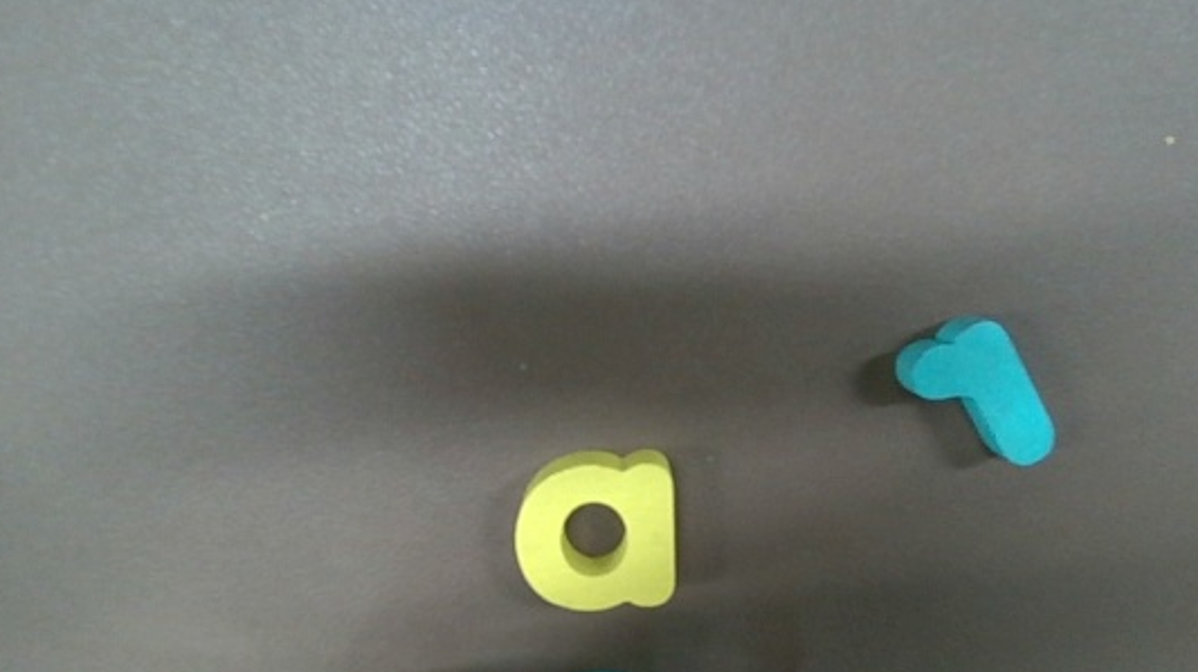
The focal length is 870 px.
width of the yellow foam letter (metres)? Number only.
0.025
